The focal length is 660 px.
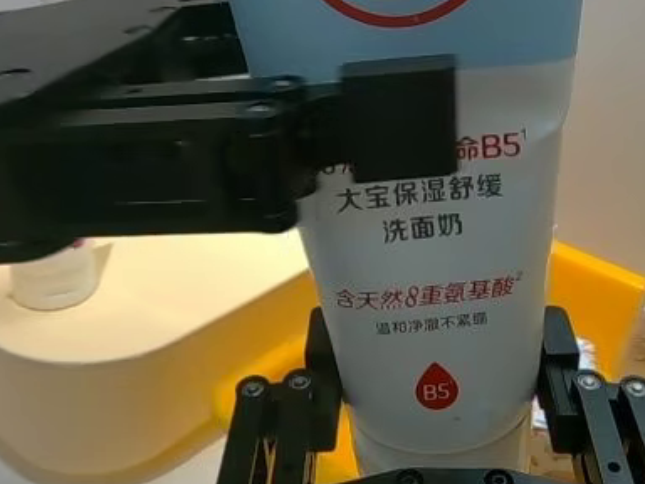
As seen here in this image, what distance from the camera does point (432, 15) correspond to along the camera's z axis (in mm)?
115

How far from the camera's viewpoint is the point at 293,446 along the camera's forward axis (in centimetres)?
14.2

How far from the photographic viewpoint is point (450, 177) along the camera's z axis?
12.9 cm

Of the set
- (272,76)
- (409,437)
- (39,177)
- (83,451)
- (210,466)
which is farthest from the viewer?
(210,466)

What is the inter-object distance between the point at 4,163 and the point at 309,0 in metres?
0.056

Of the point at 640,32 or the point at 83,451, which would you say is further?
the point at 640,32

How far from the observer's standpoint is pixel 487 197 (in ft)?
0.432

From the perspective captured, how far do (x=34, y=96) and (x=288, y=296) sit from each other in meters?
0.249

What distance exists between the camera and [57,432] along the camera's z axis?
30.0 cm

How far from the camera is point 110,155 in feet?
0.322

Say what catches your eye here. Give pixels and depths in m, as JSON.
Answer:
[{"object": "tube", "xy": [430, 44], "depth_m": 0.118}]

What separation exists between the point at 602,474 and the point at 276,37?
106 millimetres

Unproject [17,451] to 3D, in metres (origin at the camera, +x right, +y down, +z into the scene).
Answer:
(-0.138, 0.095, 0.324)

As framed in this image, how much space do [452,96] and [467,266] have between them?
3.7cm

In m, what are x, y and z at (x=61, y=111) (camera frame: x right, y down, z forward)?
(-0.039, -0.020, 0.102)

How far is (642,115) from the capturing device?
40.6 cm

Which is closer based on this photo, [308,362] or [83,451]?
[308,362]

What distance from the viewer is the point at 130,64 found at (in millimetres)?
116
